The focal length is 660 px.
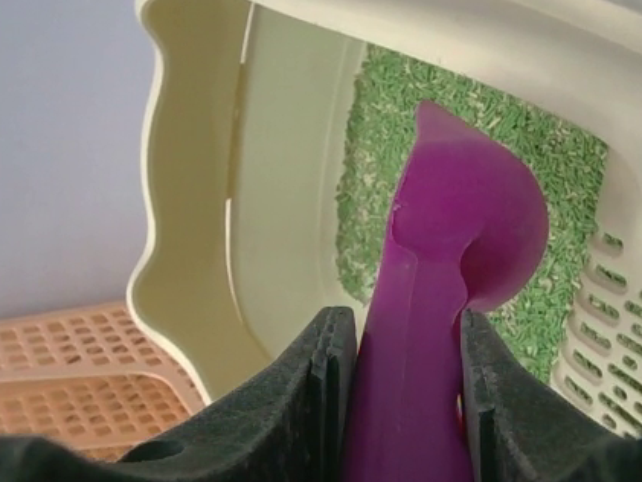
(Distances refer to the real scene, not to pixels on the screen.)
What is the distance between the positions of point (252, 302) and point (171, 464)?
1.410ft

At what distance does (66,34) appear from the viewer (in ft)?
2.12

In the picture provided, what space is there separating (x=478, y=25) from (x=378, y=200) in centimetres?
24.6

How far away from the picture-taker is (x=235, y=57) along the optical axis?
0.43 metres

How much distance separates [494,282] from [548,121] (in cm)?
17.9

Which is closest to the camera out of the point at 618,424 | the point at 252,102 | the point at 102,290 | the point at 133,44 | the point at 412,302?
the point at 412,302

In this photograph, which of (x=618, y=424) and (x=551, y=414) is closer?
(x=551, y=414)

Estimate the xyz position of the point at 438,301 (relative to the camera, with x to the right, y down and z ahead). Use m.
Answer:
(0.026, 0.013, 0.146)

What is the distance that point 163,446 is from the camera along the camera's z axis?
78mm

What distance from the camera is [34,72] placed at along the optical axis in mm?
645

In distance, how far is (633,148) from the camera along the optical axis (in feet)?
0.62

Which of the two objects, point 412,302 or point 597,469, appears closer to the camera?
point 597,469

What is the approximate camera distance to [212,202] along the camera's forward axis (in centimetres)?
46.7

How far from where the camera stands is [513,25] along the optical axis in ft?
0.73

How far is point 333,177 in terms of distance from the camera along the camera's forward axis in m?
0.51

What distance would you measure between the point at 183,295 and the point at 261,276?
68mm

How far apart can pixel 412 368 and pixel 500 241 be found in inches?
2.72

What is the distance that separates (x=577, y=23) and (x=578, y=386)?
0.13m

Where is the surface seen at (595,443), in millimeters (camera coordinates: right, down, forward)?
(31, 23, 71)

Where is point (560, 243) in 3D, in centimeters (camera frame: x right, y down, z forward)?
(12.5, 0.1, 33.1)

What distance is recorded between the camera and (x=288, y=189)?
1.639 ft

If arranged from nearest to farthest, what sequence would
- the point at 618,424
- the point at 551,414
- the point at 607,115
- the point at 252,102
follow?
the point at 551,414 → the point at 607,115 → the point at 618,424 → the point at 252,102

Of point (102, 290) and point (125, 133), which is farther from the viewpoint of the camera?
point (102, 290)
